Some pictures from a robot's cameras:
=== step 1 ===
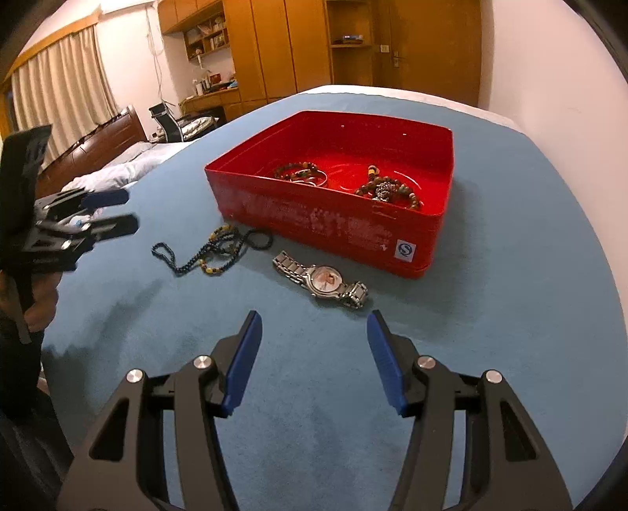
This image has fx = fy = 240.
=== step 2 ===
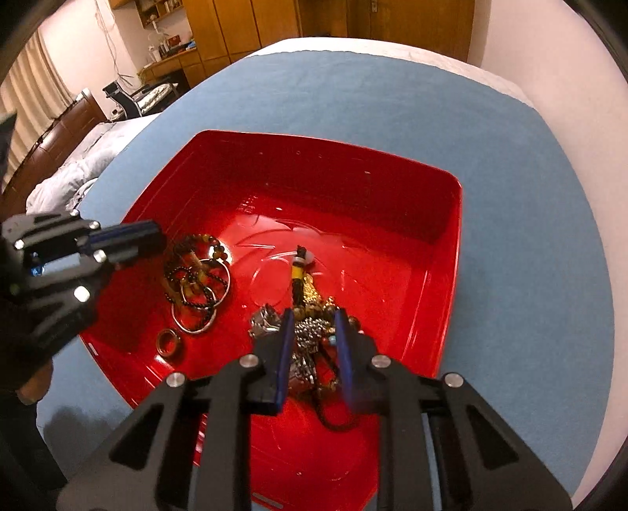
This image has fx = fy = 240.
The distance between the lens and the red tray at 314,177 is 220 millimeters.
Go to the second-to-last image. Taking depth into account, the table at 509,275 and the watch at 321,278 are 185 millimeters apart.
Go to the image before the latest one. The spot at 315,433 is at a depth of 118 millimeters.
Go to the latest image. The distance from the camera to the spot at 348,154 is 185 millimeters.
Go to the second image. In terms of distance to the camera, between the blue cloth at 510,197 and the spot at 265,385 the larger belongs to the blue cloth at 510,197.
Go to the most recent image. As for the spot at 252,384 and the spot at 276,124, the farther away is the spot at 276,124.
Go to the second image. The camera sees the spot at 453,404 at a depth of 54 millimeters.
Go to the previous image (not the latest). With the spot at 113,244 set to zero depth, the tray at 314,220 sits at -73 millimeters.
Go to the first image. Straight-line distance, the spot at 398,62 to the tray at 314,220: 2552 millimeters.
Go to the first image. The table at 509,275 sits 177 millimeters from the camera.
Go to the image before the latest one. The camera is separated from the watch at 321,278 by 191 millimeters.
